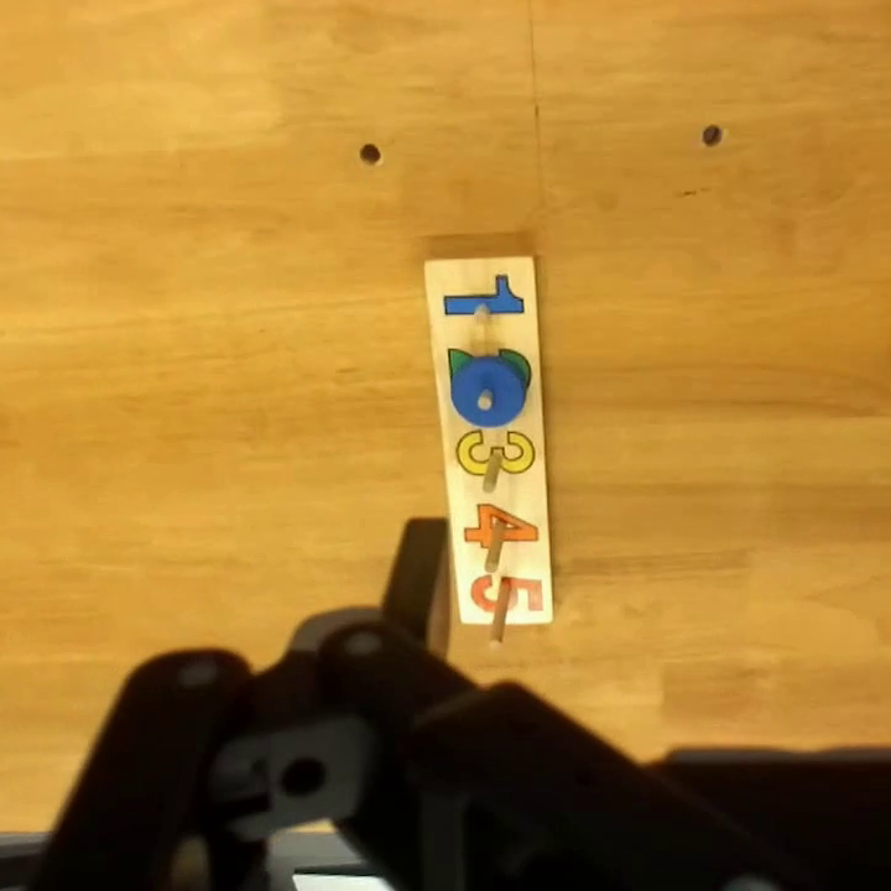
From the viewpoint of this photo, the numbered peg board is 502 millimeters away.
Width-wise, the numbered peg board comes in at 56 millimeters.
